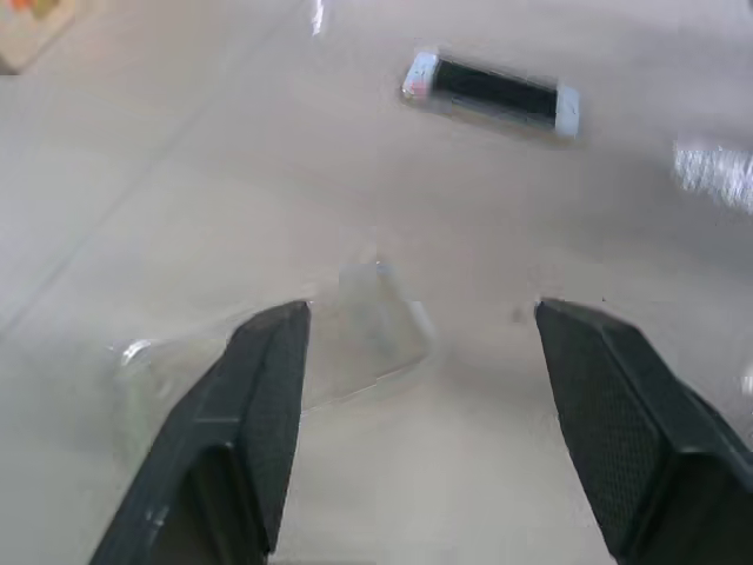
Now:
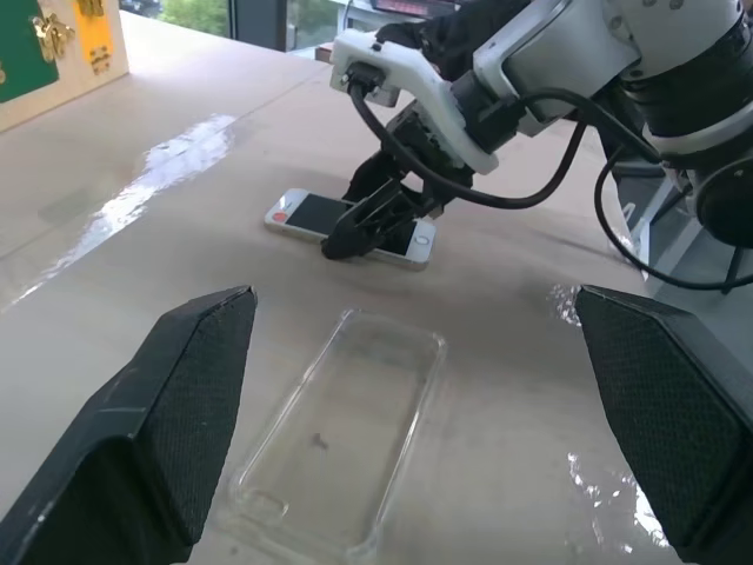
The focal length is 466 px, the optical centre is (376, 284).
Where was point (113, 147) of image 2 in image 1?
out of view
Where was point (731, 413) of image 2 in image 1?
on the gripper
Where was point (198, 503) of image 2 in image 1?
on the gripper
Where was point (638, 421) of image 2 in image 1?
on the gripper
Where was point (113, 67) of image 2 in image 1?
out of view
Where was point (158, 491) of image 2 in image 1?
on the gripper
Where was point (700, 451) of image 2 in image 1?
on the gripper
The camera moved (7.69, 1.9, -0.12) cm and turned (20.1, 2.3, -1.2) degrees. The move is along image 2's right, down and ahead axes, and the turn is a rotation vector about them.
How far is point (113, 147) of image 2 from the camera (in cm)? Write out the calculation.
Same point in image 1: out of view, so can't triangulate
Estimated depth ≈ 38.7 cm
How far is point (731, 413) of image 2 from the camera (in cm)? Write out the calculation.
Same point in image 1: it moves with the camera, so can't triangulate
Estimated depth ≈ 5.8 cm
